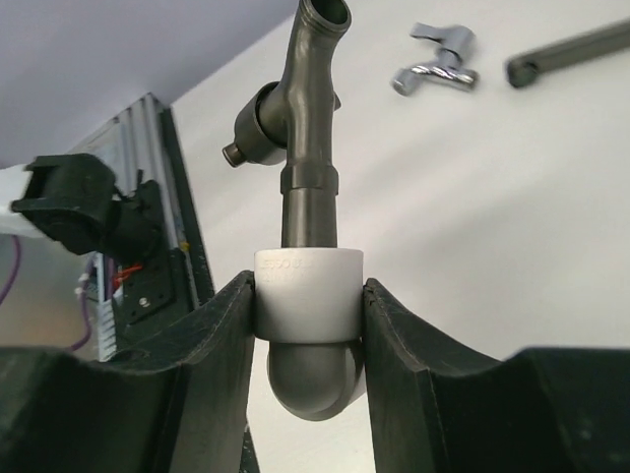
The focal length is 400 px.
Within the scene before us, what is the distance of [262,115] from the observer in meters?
0.161

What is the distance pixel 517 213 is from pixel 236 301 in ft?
0.926

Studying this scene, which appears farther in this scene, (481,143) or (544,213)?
(481,143)

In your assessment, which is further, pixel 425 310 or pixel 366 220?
pixel 366 220

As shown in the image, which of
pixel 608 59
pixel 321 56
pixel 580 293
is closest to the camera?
pixel 321 56

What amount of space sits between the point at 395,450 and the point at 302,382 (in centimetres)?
4.0

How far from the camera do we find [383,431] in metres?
0.101

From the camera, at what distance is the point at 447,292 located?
1.043 ft

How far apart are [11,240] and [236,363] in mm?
730

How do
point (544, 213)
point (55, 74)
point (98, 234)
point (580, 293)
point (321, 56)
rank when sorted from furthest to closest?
point (55, 74)
point (98, 234)
point (544, 213)
point (580, 293)
point (321, 56)

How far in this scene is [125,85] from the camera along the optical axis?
0.655 meters

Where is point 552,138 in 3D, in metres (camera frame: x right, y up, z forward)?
(0.202, 0.083, 0.335)

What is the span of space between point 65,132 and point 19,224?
37.1cm

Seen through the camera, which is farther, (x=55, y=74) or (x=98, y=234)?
(x=55, y=74)

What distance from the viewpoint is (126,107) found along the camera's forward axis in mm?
683

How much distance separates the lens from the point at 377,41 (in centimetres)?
48.1

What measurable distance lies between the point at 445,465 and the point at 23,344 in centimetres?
62.0

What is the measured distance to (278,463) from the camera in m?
0.318

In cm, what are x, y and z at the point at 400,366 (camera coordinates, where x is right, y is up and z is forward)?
(1.8, -2.7, 8.1)

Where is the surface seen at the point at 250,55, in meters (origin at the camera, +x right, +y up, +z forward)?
(-0.096, 0.270, 0.593)

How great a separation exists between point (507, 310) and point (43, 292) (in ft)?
1.930

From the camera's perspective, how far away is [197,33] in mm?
629

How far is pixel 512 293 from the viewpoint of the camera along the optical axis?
29.7 centimetres
